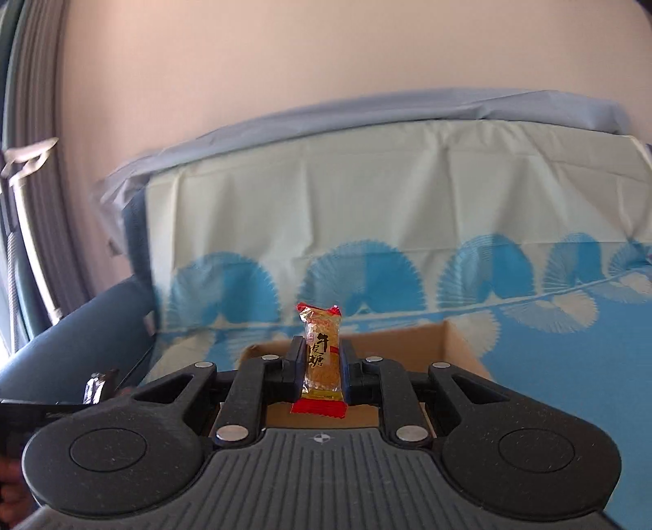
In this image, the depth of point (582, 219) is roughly 58.1 cm.
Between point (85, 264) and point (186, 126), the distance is 64.1 cm.
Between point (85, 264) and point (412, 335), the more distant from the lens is point (85, 264).
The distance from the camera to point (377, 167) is 61.4 cm.
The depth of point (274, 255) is 62.7 cm.
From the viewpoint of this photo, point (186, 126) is 75.3 cm away.
